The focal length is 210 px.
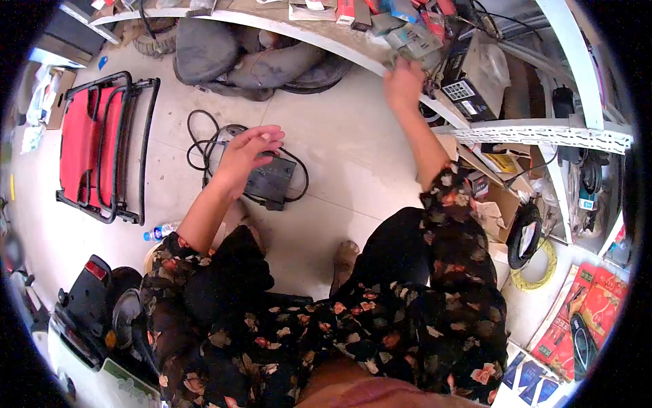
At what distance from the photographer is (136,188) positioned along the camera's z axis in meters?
0.449

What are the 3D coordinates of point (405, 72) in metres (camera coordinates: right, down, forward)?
(0.166, -0.241, 0.329)

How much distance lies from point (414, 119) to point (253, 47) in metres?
0.505

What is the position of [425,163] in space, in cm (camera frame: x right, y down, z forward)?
(18.1, -5.8, 32.3)

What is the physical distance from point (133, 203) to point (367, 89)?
34.12 inches

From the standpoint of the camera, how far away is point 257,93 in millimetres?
565

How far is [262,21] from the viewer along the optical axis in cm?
32.7

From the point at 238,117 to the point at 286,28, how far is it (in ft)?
1.093

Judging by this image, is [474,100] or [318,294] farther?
[318,294]

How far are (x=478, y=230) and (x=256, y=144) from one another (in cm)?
37.1

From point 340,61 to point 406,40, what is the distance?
269mm

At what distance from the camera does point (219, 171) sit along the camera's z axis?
0.284 meters

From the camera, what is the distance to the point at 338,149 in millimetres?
704

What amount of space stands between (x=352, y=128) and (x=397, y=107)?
0.354 meters

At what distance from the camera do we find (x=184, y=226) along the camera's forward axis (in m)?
0.272

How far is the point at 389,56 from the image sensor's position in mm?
379

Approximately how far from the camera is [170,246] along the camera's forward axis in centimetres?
25.8

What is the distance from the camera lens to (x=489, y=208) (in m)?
0.687

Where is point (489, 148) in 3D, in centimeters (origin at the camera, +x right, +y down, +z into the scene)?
(57.6, -16.6, 52.0)
